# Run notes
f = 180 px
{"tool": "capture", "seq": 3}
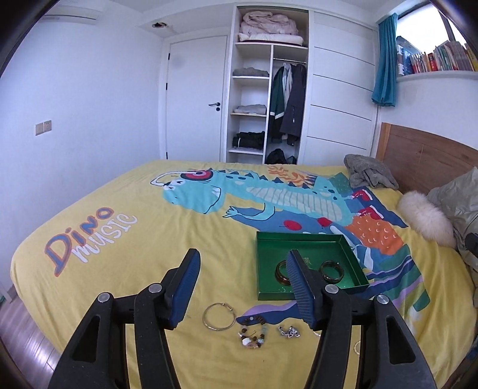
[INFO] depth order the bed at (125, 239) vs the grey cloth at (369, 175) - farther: grey cloth
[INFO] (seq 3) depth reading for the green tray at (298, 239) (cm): 56
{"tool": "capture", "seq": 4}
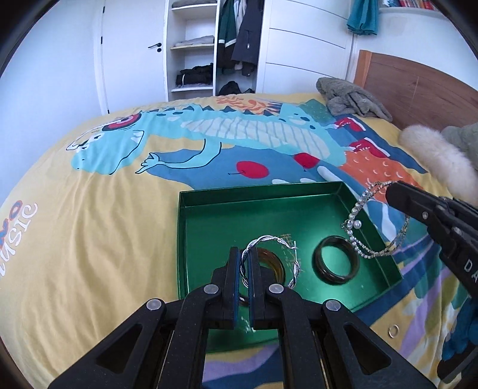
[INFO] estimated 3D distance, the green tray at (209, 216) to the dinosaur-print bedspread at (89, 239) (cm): 21
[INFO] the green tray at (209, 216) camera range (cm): 28
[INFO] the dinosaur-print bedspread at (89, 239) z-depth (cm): 22
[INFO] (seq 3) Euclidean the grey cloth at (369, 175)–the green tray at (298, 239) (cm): 63
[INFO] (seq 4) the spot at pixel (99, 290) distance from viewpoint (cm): 17
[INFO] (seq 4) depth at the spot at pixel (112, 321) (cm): 15
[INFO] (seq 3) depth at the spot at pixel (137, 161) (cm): 204
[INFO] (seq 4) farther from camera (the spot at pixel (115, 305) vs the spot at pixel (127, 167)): spot at pixel (127, 167)
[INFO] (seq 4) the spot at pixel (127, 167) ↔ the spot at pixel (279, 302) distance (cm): 43
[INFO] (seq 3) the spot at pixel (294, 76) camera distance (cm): 139
